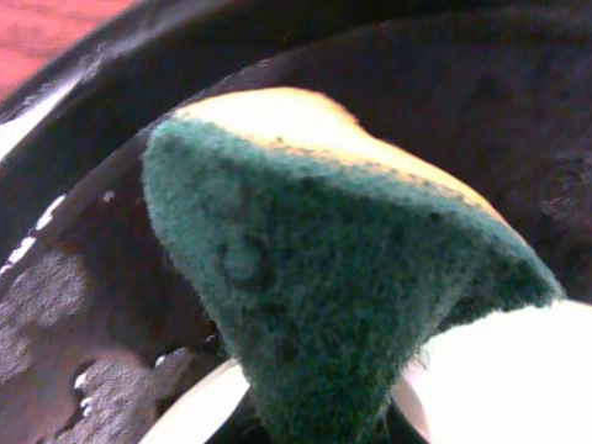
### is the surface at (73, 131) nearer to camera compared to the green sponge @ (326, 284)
no

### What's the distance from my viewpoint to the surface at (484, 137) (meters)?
about 0.099 m

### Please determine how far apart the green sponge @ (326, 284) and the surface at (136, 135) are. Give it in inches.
about 2.6 in

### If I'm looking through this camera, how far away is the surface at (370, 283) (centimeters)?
about 6.3 cm

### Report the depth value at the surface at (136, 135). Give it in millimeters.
about 101 mm

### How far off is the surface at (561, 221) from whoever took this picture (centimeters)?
about 9.4 cm

